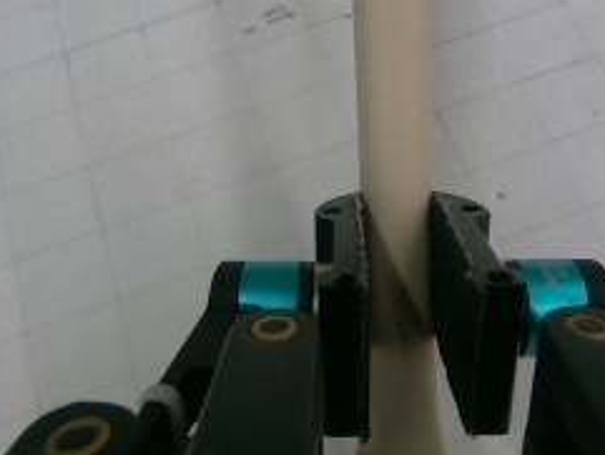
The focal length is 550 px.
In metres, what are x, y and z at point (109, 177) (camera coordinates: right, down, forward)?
(-0.052, -0.014, 0.152)

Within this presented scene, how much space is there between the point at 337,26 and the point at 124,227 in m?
0.08

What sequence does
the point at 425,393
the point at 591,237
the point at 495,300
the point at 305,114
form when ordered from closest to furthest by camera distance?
the point at 495,300, the point at 425,393, the point at 591,237, the point at 305,114

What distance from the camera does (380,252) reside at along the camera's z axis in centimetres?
9.1

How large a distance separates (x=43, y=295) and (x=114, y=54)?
2.84 inches

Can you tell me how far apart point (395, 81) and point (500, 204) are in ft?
0.20

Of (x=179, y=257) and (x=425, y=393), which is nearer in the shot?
(x=425, y=393)

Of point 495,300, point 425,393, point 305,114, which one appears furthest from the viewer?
point 305,114

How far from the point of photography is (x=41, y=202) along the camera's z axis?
0.15 meters

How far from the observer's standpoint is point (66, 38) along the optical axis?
0.17m

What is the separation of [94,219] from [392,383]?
0.10m

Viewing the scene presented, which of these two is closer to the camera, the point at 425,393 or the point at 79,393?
the point at 425,393

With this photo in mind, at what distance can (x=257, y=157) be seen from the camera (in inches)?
5.84

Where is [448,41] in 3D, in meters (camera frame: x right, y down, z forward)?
(0.042, -0.053, 0.152)

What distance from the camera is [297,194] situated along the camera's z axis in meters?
0.14

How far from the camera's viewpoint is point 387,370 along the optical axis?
92mm

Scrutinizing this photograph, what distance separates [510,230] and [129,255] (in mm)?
97

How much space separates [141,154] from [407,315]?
0.308ft

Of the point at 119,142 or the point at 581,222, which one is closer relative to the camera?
the point at 581,222

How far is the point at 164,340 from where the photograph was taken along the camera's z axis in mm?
136

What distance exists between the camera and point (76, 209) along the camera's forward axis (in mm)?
150

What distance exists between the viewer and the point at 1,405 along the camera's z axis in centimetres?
13.7

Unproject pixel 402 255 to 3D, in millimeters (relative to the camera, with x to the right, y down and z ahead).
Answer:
(17, 5, 90)
